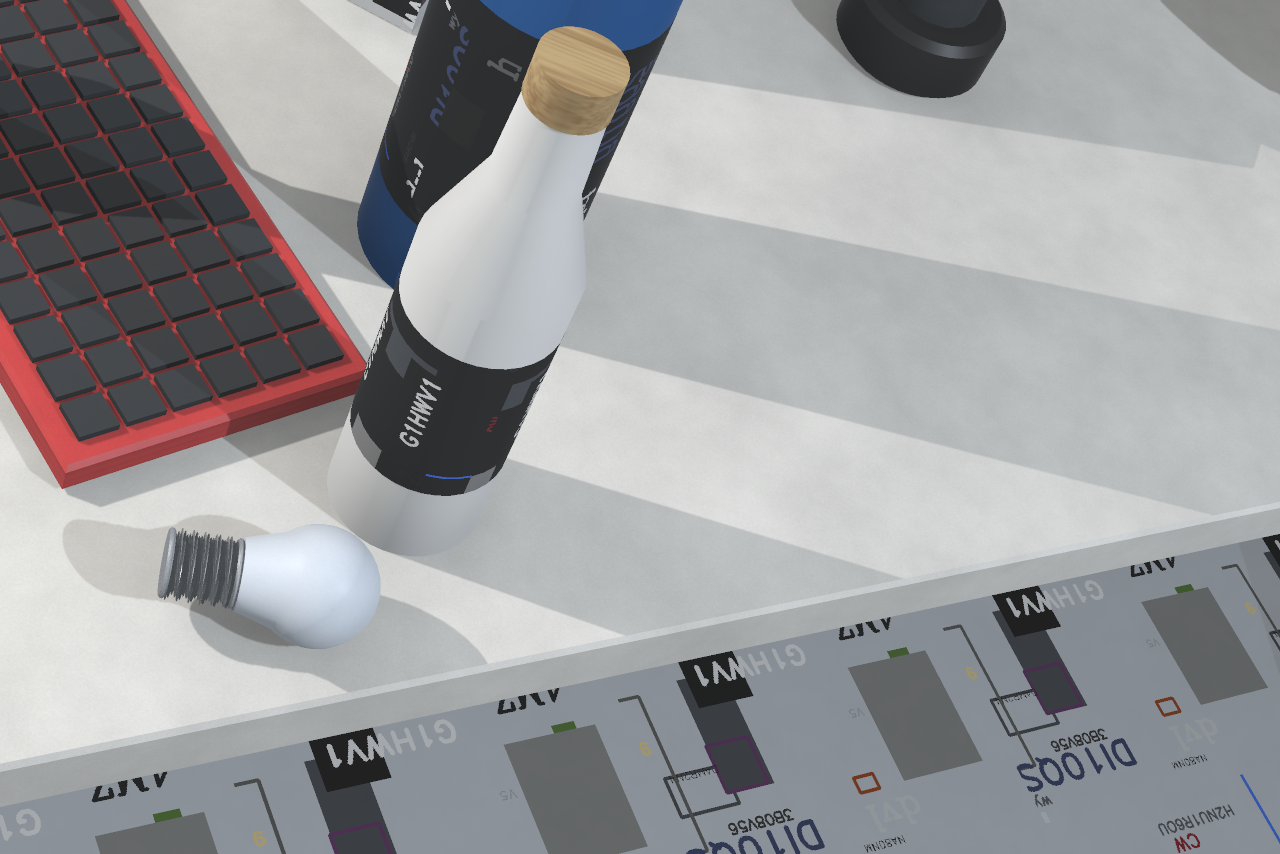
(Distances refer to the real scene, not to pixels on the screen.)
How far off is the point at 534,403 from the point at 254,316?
4.65 inches

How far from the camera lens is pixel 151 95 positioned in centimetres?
93.3

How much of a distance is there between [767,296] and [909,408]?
7.9 cm

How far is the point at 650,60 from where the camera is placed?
0.852m

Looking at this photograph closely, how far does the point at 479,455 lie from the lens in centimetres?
81.5

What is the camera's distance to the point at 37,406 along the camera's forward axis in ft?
2.718

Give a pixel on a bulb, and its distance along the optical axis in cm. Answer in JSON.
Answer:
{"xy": [280, 580], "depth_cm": 79.1}

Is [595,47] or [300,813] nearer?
[595,47]

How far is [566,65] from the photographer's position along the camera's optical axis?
70.1 cm

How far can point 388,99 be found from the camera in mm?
1000

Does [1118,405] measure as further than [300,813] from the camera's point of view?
No

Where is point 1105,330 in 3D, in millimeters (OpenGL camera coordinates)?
(215, 45, -1059)

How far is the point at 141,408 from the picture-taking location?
0.839 metres

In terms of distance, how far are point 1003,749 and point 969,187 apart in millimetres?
1040

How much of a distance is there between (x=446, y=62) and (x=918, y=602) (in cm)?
29.7

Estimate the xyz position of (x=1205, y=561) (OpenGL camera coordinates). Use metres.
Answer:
(0.556, -0.132, -2.256)

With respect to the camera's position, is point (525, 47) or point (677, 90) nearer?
point (525, 47)

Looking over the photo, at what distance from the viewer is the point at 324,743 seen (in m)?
1.821
